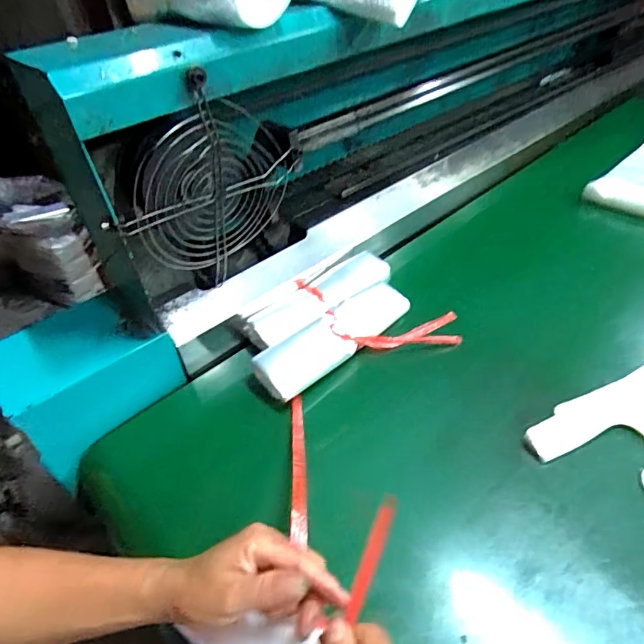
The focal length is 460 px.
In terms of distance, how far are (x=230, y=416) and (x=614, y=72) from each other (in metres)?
1.05

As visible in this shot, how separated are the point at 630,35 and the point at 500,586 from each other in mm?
1103

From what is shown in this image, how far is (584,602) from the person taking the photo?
349 mm

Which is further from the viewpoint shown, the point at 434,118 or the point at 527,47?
the point at 527,47

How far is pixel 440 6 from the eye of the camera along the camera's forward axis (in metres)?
0.53

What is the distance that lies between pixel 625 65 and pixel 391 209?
2.386ft

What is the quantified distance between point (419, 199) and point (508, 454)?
41.6 centimetres

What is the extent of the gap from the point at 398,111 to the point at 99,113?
386mm

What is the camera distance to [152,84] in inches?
14.55

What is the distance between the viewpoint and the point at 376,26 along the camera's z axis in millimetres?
438

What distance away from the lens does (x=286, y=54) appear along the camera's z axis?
0.42m

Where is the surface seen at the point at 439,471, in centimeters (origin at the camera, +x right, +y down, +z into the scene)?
(11.2, 14.2, 43.4)

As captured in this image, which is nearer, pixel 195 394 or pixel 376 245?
pixel 195 394

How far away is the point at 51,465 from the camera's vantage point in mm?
486

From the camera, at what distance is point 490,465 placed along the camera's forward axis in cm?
43.1

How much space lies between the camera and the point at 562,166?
0.76 m

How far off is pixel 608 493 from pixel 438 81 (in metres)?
0.54

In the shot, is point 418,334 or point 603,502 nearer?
point 603,502

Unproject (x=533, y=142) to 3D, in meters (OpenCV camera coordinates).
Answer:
(0.389, -0.330, 0.841)

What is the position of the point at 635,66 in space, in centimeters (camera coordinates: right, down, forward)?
(68.8, -56.0, 100.1)

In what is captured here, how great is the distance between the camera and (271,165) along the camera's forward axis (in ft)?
1.60

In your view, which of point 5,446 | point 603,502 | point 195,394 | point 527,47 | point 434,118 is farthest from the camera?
point 5,446

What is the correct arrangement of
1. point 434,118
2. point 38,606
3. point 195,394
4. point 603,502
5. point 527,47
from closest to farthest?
point 38,606 → point 603,502 → point 195,394 → point 434,118 → point 527,47
